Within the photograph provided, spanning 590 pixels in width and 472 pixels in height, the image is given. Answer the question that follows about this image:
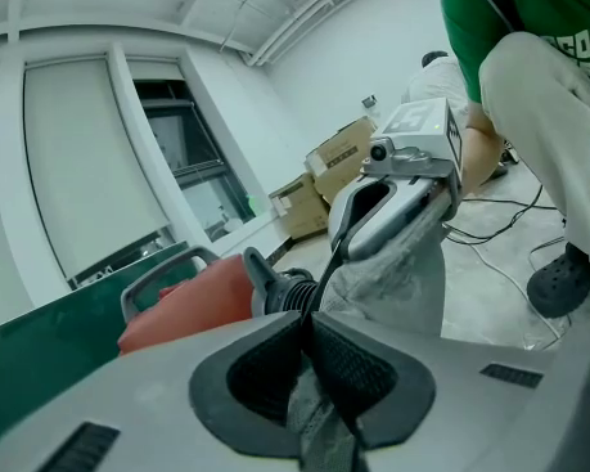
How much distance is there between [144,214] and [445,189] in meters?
1.521

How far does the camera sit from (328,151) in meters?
1.240

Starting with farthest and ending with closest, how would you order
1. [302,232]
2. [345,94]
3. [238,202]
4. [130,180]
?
[345,94]
[238,202]
[302,232]
[130,180]

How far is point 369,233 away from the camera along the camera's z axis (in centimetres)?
13.5

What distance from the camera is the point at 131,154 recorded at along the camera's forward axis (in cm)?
111.8

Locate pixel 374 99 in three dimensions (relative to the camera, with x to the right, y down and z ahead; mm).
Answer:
(1043, -1780, 2085)

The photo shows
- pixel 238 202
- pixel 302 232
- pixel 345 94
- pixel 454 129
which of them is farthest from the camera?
pixel 345 94

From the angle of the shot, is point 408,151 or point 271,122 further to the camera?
point 271,122

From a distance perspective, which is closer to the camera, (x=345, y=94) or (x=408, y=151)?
(x=408, y=151)

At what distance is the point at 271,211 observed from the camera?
1772 mm

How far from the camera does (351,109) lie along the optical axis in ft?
7.454

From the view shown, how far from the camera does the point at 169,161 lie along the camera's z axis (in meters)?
1.462

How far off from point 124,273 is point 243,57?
3.156 meters

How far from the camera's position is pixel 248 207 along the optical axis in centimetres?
194.7

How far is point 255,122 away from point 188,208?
132.1cm

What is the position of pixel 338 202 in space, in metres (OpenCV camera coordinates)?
(0.043, -0.033, 0.187)

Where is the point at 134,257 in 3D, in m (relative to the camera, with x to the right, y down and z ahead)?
(-1.072, 0.165, 1.107)

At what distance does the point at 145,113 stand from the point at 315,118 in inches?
84.43

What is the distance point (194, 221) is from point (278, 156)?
1255mm

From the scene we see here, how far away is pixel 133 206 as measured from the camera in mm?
1085

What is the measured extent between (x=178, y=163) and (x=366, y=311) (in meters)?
1.896

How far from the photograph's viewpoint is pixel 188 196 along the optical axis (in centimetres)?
157.5

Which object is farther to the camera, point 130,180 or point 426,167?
point 130,180
